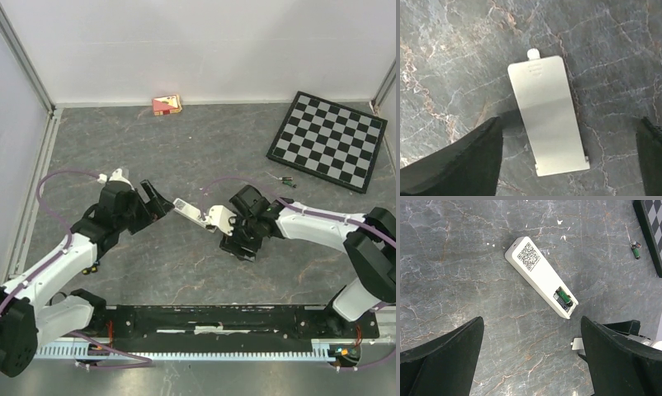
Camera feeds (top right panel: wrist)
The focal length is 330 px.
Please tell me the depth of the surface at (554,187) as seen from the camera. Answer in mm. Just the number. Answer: 172
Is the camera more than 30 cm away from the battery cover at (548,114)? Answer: No.
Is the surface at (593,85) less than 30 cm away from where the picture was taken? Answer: Yes.
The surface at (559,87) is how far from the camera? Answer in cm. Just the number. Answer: 14.1
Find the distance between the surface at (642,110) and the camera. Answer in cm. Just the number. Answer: 14.4
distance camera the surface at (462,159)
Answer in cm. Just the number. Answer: 9.8
